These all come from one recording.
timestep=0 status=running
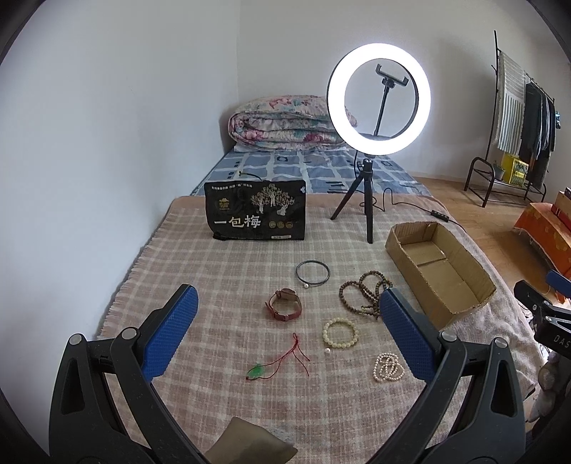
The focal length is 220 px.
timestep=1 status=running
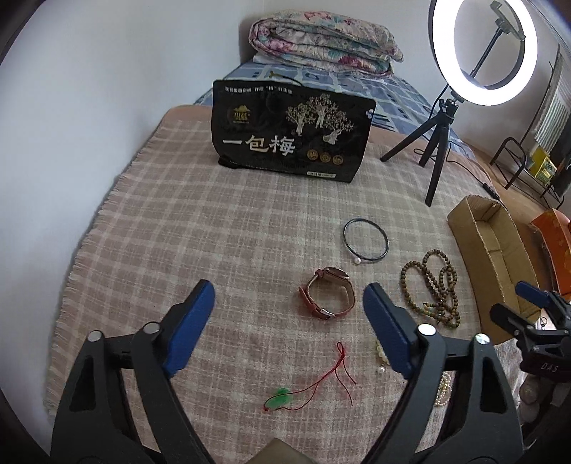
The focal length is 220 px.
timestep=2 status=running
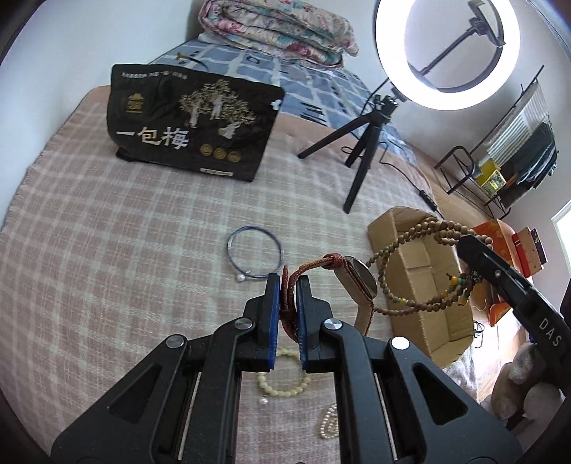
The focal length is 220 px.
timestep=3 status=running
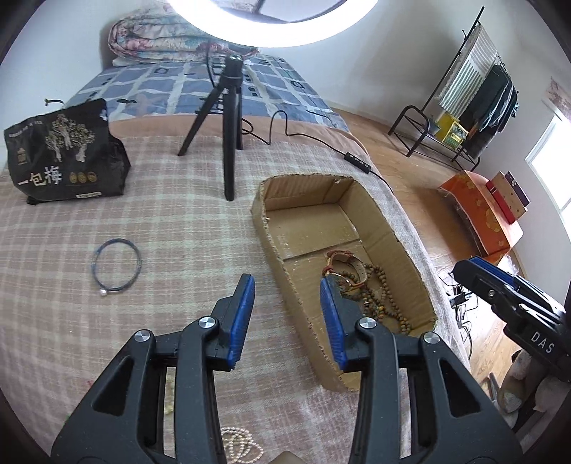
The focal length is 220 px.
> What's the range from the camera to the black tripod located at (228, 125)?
10.4 inches.
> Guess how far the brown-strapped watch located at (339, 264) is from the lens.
11.7 inches.
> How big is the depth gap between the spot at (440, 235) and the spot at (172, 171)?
29.4 inches.
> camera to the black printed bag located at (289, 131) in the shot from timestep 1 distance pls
12.0 inches.
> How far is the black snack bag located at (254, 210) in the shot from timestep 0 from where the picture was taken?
19.9 inches.
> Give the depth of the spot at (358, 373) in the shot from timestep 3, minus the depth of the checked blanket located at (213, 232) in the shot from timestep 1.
-3.1 inches.
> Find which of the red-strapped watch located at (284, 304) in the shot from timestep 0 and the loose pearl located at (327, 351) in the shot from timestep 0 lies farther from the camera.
The red-strapped watch.
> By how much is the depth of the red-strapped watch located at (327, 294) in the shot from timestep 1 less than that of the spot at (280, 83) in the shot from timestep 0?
45.3 inches.
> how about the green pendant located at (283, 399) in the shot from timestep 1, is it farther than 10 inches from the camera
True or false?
False.
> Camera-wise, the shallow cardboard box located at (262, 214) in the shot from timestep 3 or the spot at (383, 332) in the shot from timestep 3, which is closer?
The spot at (383, 332) in the shot from timestep 3.
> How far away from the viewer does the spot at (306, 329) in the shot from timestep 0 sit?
13.2 inches.
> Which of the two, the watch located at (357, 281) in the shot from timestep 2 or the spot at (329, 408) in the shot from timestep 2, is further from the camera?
The spot at (329, 408) in the shot from timestep 2.
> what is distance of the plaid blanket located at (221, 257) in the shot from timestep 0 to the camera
18.9 inches.
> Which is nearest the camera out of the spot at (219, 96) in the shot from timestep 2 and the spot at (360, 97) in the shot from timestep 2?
The spot at (219, 96) in the shot from timestep 2.
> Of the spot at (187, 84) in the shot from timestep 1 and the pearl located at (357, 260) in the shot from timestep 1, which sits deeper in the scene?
The spot at (187, 84) in the shot from timestep 1.
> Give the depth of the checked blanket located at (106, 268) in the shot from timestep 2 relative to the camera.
7.1 inches.
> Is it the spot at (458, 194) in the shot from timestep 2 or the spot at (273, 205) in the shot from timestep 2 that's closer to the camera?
The spot at (273, 205) in the shot from timestep 2.
